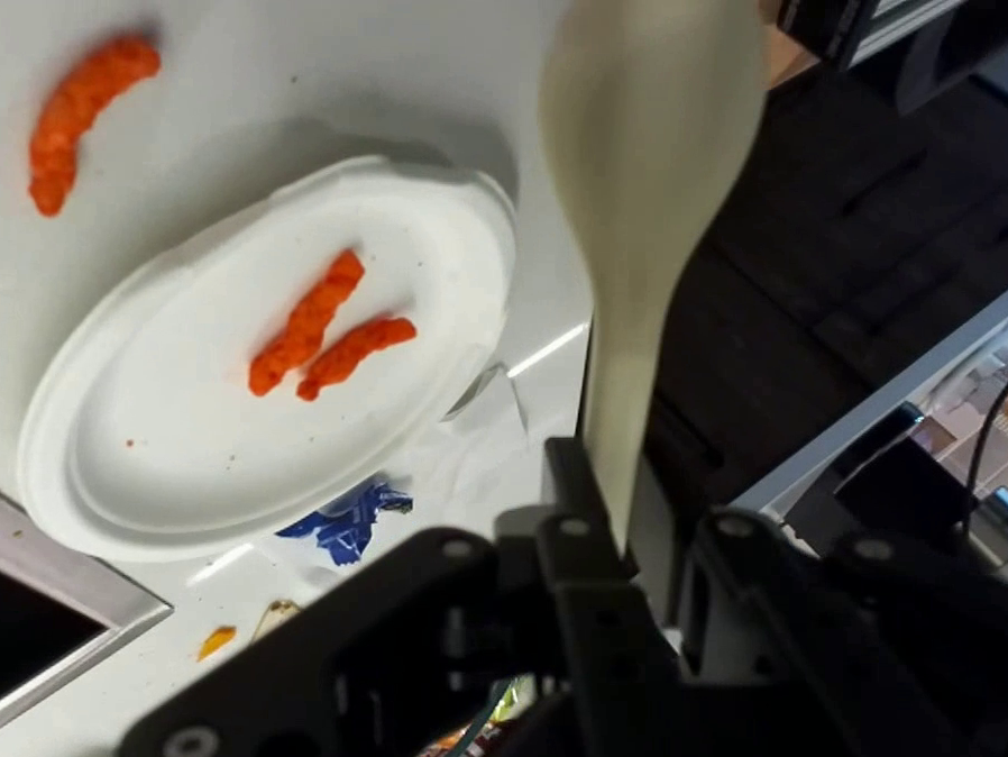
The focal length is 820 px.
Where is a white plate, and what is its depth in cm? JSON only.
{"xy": [236, 462], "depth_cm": 25.8}
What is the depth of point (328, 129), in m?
0.182
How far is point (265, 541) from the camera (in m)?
0.314
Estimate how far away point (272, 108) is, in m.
0.169
